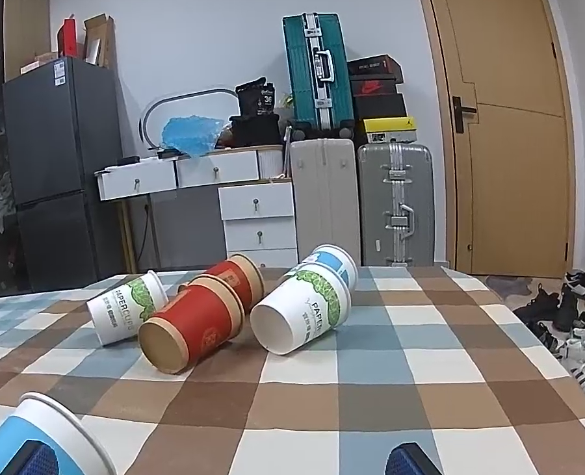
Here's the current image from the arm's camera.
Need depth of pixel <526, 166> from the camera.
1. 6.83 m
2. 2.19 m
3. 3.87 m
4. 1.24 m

2.

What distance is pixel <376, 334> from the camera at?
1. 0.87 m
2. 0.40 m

2.

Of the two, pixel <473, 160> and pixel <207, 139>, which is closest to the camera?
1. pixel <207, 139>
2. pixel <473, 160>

1.

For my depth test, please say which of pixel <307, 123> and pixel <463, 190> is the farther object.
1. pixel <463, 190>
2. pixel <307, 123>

1.

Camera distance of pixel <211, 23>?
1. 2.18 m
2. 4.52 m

1.

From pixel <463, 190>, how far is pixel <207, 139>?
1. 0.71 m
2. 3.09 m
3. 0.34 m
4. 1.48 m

4.

